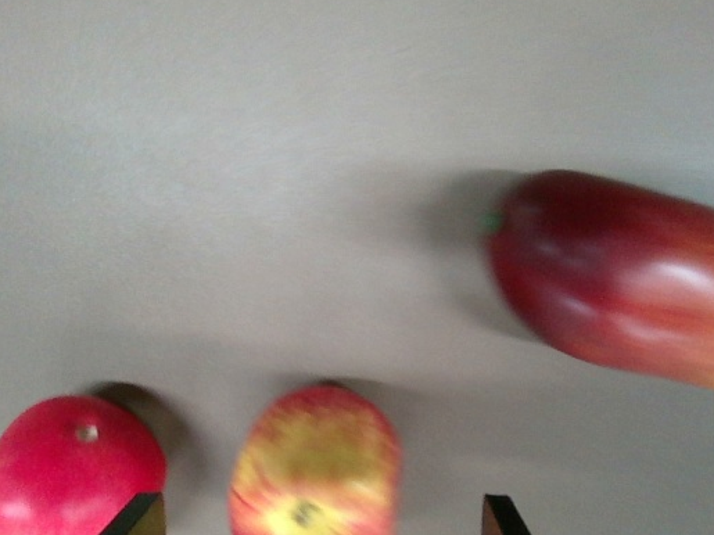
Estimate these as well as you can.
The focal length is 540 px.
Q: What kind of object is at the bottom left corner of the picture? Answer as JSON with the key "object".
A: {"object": "pink-red fruit"}
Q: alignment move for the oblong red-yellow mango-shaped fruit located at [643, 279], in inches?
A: right by 3.9 inches / up by 2.9 inches
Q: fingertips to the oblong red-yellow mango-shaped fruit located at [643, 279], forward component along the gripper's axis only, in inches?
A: 0.4 inches
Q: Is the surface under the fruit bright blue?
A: No, it's pale grey.
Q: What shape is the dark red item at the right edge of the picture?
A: It is a long oval with a rounded end.
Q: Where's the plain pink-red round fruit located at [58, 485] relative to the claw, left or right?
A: left
